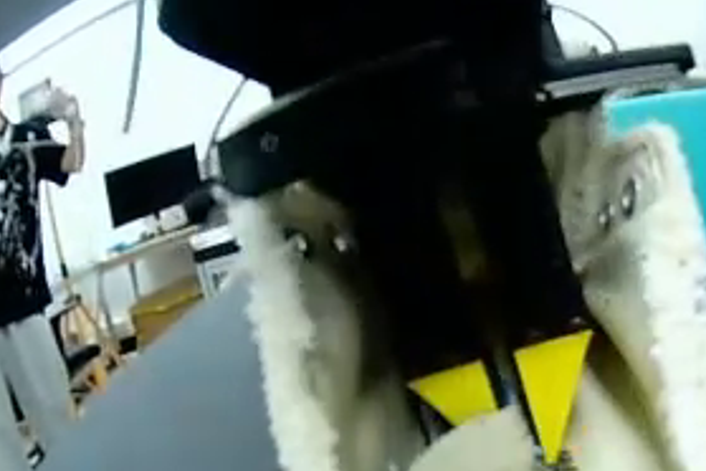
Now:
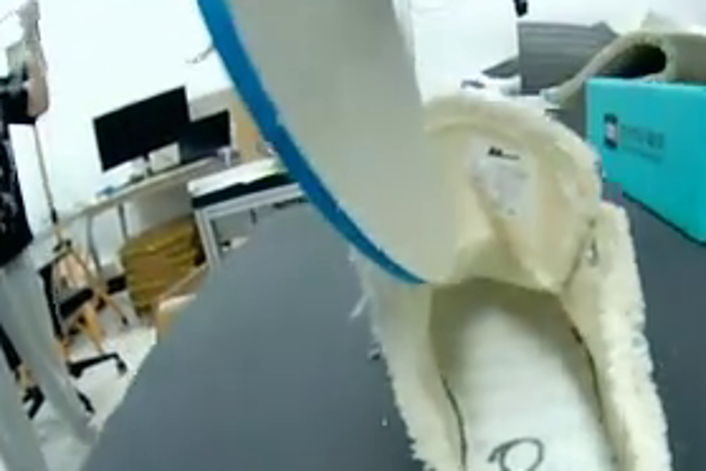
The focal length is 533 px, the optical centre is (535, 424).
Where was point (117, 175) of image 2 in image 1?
[128, 233]
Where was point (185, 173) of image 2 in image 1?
[193, 231]
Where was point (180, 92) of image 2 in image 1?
[190, 150]
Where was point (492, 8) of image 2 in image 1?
hidden
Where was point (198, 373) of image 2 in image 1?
[141, 413]
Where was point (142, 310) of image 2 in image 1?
hidden
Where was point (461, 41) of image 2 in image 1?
hidden
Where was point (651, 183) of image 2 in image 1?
hidden
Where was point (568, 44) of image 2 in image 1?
hidden
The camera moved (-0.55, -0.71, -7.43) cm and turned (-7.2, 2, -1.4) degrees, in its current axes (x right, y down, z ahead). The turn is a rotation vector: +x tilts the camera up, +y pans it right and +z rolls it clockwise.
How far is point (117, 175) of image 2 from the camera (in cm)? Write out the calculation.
Same point in image 1: (128, 233)
Lens distortion: too large to triangulate
Depth by eye ≈ 211.5 cm
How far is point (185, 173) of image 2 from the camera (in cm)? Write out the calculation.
Same point in image 1: (193, 231)
Lens distortion: too large to triangulate
Depth by eye ≈ 204.3 cm
